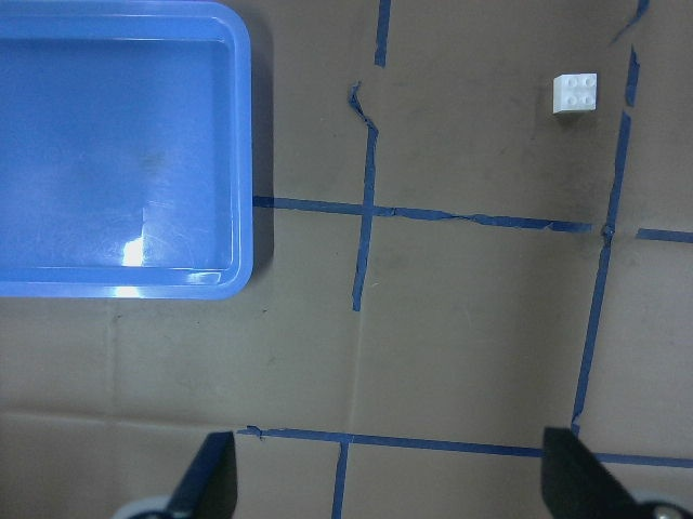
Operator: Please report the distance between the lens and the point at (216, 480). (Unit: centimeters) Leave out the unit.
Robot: 12.5
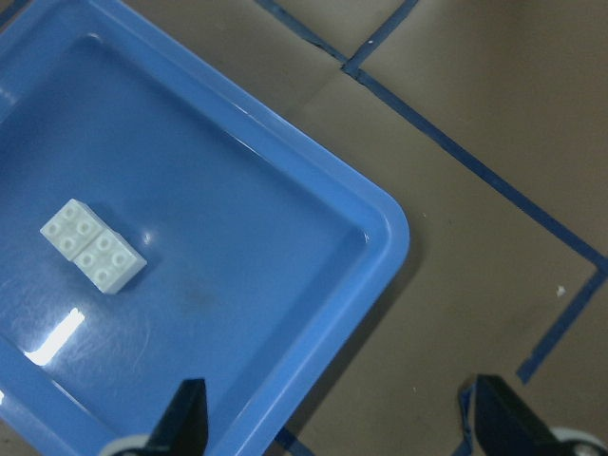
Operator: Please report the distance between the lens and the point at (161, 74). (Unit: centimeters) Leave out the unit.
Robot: 33.4
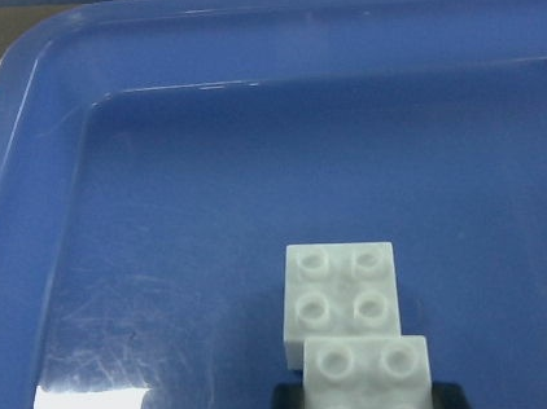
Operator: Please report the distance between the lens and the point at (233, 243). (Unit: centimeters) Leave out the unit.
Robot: 20.9
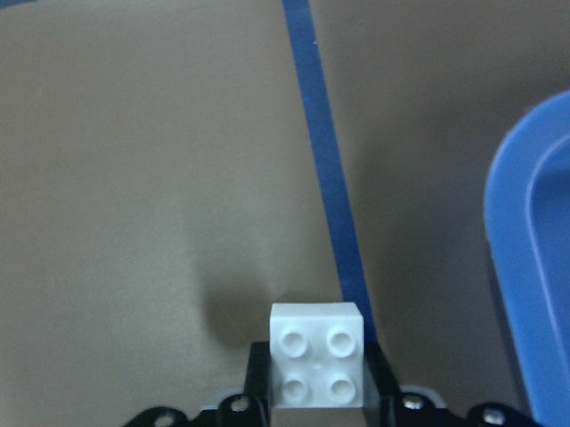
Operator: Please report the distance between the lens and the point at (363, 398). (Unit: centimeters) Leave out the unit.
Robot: 12.0
